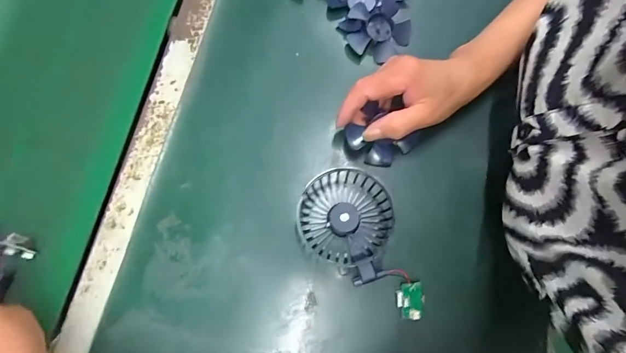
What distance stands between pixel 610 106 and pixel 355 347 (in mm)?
264

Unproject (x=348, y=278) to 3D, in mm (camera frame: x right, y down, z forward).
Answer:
(33, 96, 339)

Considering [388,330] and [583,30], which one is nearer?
[583,30]

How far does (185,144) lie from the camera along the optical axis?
372mm

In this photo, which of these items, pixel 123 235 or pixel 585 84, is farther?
pixel 123 235

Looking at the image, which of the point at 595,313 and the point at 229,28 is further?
the point at 229,28

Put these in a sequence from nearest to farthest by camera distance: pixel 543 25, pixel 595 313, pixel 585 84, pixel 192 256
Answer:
1. pixel 595 313
2. pixel 585 84
3. pixel 543 25
4. pixel 192 256

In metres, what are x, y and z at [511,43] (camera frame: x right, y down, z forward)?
(0.193, -0.128, 0.347)

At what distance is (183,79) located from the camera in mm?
387

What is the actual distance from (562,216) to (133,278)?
0.35 m

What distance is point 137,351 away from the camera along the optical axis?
1.027 feet

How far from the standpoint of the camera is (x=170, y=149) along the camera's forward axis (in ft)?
1.19

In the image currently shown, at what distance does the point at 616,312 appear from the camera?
0.574 feet

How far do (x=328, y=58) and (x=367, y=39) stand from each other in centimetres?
6.9

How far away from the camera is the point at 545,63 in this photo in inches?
10.77

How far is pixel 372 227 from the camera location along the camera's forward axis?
0.35 metres

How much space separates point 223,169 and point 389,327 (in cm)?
22.4

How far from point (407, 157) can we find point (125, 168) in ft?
0.94

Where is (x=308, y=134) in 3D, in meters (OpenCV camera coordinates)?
(-0.005, -0.050, 0.432)

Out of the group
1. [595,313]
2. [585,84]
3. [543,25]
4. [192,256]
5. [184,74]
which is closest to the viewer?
[595,313]

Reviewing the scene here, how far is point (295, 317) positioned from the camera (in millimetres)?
330

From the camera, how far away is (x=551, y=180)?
246mm

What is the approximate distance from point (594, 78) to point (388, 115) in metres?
0.15
